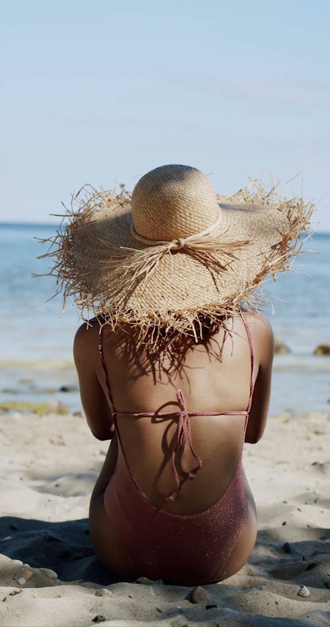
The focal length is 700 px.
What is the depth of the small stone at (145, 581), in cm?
249.8
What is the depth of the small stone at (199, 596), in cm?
233.4
